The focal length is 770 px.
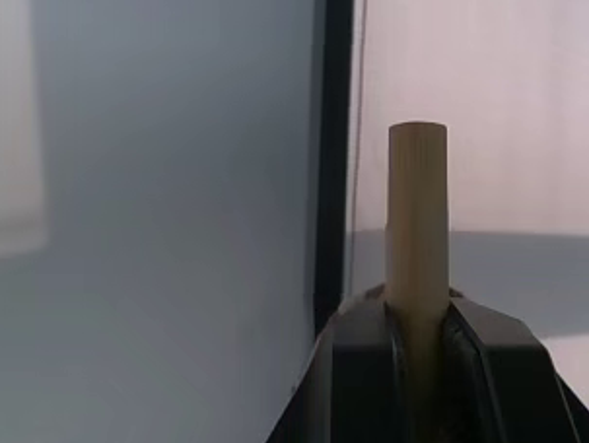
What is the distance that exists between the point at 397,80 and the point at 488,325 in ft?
2.71

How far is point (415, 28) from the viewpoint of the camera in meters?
0.89

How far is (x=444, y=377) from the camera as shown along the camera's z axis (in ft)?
0.28

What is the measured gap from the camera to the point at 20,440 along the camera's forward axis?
27.94 inches

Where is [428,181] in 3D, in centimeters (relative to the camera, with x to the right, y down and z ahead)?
(1.7, -0.5, 9.5)

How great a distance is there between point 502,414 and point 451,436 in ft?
0.04

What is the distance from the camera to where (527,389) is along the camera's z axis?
2.73 inches

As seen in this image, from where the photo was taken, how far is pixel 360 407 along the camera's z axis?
2.67 inches

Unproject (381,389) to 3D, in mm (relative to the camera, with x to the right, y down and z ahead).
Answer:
(8, 15, 70)

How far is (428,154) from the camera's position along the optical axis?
96 mm

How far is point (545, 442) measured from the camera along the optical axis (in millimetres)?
64

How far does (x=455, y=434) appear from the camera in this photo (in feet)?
0.25

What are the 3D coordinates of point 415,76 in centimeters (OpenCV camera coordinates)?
(14.1, -16.7, 89.7)

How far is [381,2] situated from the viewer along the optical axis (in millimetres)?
856
